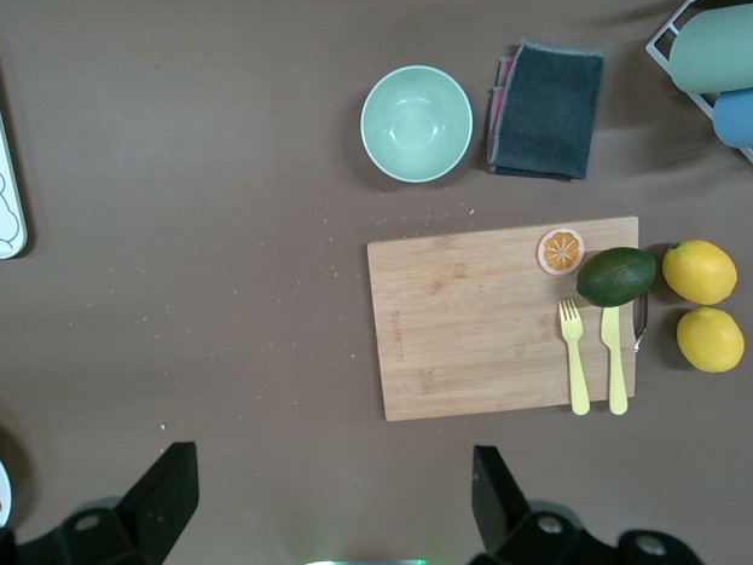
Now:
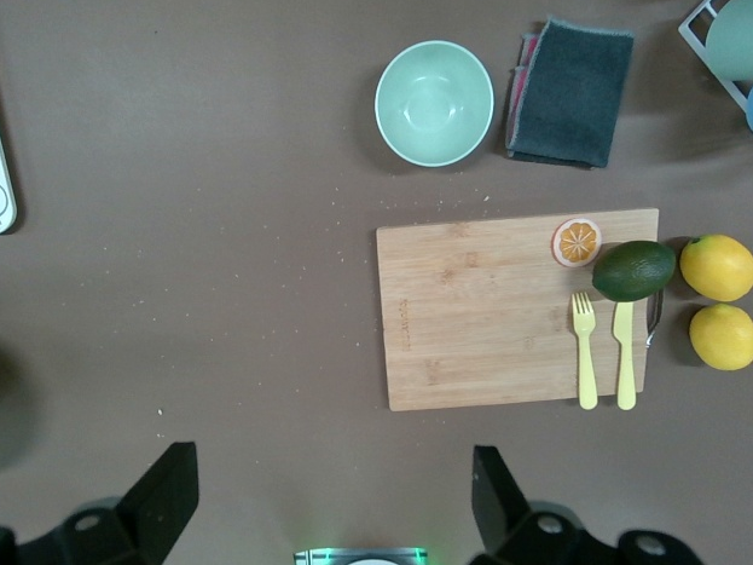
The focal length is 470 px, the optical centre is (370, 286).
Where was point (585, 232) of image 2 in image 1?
[568, 241]
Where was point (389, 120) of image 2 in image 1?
[375, 140]
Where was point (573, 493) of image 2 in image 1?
[571, 500]
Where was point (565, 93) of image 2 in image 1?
[541, 110]
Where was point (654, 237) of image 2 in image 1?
[635, 244]
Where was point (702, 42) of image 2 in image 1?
[667, 60]
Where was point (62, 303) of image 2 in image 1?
[69, 322]
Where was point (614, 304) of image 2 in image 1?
[600, 310]
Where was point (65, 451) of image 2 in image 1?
[72, 468]
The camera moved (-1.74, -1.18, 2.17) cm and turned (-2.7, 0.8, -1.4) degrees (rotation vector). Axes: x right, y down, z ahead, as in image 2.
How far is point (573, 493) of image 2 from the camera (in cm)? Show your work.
Match in image 1: (571, 500)
Lens distortion: small
Corrected for the turn = (571, 500) rotated by (2.7, -0.8, 1.4) degrees = (554, 477)
Shift in x = 554 - 573 = -19 px
Pixels from centre = 554 - 370 = 184 px
Depth = (focal length × move right - pixels from centre × move ahead) / shift = (470 × (-1.74) - 184 × 2.17) / (-19) = (-817.8 - 399.28) / (-19) = -1217.08 / (-19) = 64.1 cm
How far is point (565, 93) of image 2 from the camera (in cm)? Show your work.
Match in image 1: (541, 110)
Lens distortion: small
Corrected for the turn = (541, 110) rotated by (2.7, -0.8, 1.4) degrees = (541, 89)
Shift in x = 541 - 565 = -24 px
Pixels from centre = 541 - 370 = 171 px
Depth = (focal length × move right - pixels from centre × move ahead) / shift = (470 × (-1.74) - 171 × 2.17) / (-24) = (-817.8 - 371.07) / (-24) = -1188.87 / (-24) = 49.5 cm
